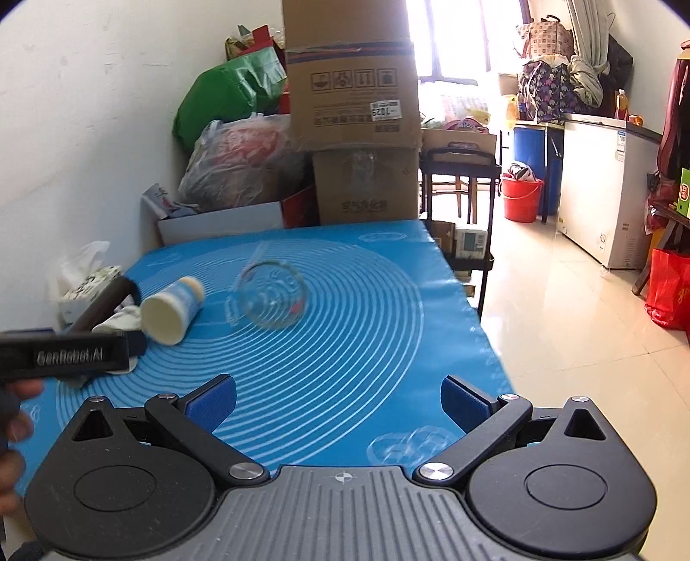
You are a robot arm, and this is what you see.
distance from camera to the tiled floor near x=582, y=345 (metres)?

approximately 0.906 metres

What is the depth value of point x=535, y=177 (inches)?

approximately 77.0 inches

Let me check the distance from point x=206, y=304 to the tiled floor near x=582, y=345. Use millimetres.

approximately 1152 millimetres

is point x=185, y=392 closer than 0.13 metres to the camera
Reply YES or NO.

NO

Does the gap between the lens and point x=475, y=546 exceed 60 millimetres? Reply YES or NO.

NO

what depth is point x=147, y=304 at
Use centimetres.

approximately 34.5 centimetres

